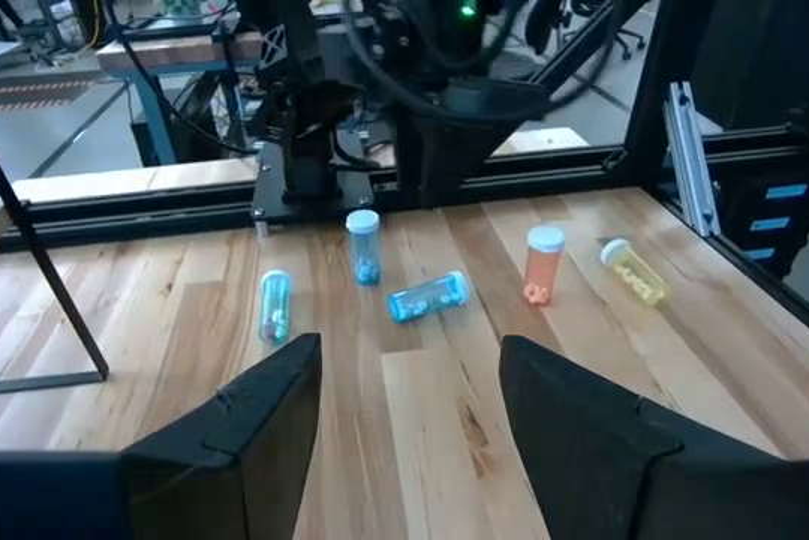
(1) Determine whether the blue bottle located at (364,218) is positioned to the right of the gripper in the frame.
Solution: no
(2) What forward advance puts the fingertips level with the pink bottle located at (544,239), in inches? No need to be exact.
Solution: approximately 10 inches
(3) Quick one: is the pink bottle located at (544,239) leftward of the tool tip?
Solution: no
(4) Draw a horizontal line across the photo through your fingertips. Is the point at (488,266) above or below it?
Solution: above
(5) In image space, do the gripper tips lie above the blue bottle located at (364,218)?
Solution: no
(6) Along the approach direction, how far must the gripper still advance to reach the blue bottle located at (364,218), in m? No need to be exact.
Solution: approximately 0.29 metres
